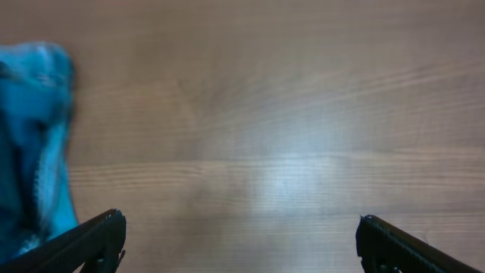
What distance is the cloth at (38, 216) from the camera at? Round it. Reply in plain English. Somewhere near 12 inches.
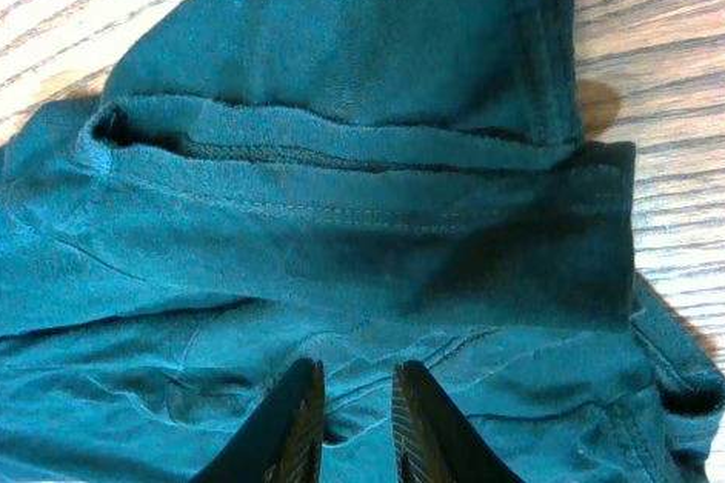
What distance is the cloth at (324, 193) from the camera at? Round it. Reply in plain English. Somewhere near 5 inches.
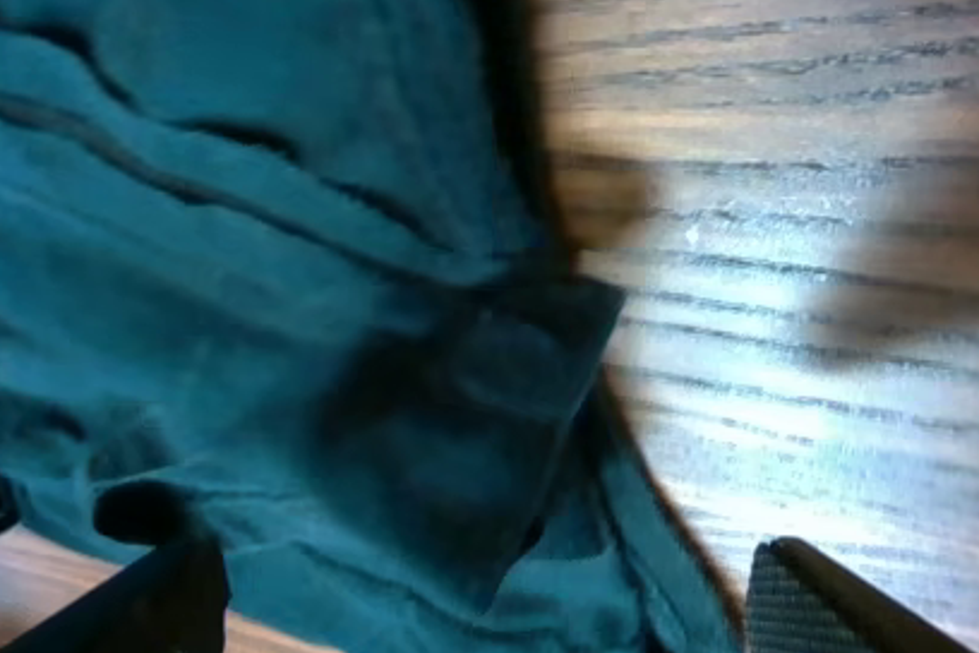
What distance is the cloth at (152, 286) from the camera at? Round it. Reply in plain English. Somewhere near 5 inches.
